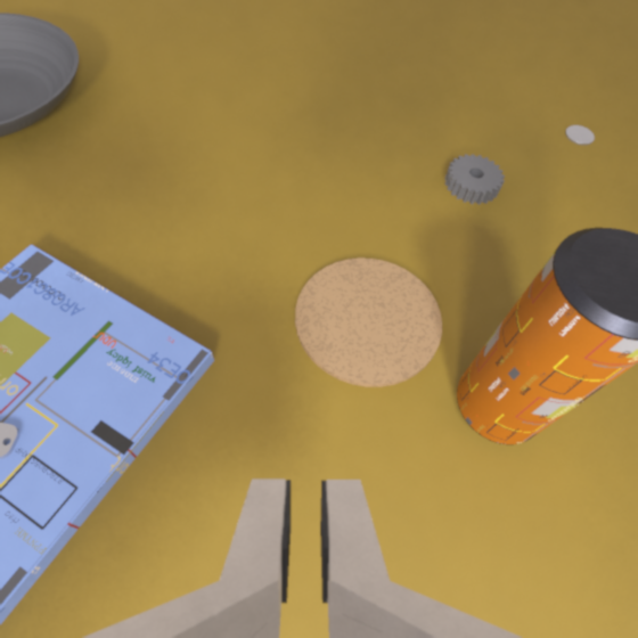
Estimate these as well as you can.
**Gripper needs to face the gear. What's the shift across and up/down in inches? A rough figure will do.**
5 inches right / 2 inches up

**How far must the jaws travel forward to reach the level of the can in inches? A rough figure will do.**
about 4 inches

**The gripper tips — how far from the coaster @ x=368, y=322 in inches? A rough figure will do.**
about 9 inches

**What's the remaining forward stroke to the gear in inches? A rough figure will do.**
about 12 inches

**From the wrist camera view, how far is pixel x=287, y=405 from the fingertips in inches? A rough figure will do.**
about 8 inches

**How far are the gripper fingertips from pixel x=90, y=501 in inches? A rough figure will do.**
about 8 inches

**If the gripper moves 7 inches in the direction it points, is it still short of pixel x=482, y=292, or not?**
yes

